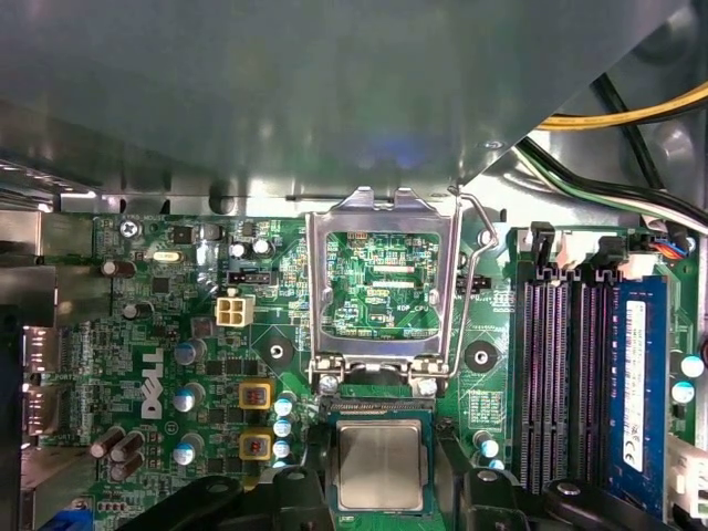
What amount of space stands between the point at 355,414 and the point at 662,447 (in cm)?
9.5

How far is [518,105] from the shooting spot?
0.072 m

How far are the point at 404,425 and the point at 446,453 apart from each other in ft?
0.077

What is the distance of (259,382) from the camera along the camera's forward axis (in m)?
0.155

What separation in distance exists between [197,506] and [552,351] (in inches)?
4.90

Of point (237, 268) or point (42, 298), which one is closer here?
point (42, 298)

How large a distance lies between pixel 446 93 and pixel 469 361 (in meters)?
0.114

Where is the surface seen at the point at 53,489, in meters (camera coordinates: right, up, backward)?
(-0.097, -0.071, -0.140)

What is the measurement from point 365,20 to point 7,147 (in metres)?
0.104

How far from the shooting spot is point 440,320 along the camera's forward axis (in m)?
0.149

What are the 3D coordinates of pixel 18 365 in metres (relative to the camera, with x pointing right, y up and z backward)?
(-0.084, -0.024, -0.109)

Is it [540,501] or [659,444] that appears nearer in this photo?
[540,501]

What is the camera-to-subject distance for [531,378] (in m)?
0.158

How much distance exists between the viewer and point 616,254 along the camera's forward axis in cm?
14.1

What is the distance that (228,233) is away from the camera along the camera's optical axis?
162 millimetres

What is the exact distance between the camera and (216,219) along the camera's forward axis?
0.163 m

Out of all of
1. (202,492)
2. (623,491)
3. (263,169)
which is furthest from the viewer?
(623,491)

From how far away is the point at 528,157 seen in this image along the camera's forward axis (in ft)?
0.499

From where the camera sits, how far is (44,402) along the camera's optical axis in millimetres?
158

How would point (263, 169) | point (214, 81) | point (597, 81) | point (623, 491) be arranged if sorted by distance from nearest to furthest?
point (214, 81) → point (263, 169) → point (623, 491) → point (597, 81)

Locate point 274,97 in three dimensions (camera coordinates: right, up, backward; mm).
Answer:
(-13, 29, -73)

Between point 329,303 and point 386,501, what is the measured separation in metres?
0.074

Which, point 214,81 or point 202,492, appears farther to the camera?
point 202,492
